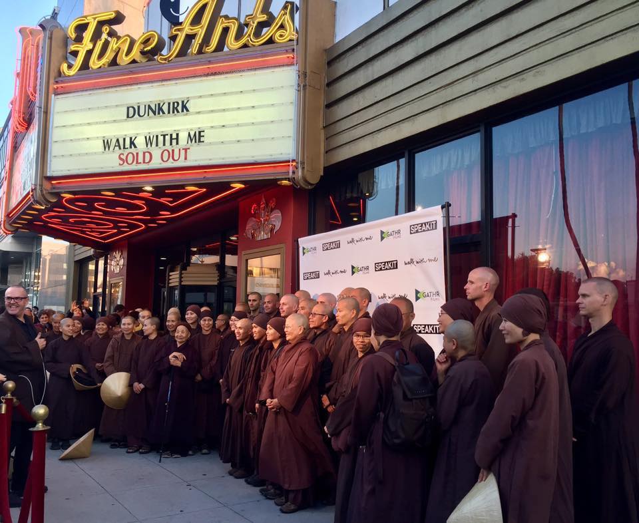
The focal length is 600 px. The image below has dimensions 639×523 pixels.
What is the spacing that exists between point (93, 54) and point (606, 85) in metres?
8.00

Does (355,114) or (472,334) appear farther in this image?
(355,114)

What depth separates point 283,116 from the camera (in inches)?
340

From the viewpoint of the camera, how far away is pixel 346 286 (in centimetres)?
771

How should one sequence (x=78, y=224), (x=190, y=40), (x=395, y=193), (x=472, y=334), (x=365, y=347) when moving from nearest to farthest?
(x=472, y=334)
(x=365, y=347)
(x=395, y=193)
(x=190, y=40)
(x=78, y=224)

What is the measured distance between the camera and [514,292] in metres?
6.22

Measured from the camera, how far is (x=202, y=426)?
332 inches

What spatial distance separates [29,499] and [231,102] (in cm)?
618

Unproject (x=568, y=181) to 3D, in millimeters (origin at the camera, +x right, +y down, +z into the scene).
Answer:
(2441, -788, 5879)

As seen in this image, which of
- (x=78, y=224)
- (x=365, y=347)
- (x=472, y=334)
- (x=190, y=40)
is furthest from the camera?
(x=78, y=224)

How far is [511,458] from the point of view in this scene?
3.67m

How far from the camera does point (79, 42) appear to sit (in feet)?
33.3

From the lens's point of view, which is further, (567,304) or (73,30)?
(73,30)

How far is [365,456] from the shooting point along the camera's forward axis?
448cm

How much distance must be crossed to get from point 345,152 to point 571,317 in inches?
159

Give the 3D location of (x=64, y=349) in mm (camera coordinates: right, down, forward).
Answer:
(-3851, 1330, 9031)

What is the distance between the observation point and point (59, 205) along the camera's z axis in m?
11.5

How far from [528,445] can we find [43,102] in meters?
9.52

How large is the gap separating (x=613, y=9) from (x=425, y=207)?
10.1 ft

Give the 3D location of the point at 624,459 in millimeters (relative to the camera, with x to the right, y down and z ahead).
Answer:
(2061, 1337, 4043)

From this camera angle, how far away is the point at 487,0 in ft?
21.1

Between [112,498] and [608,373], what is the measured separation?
496cm
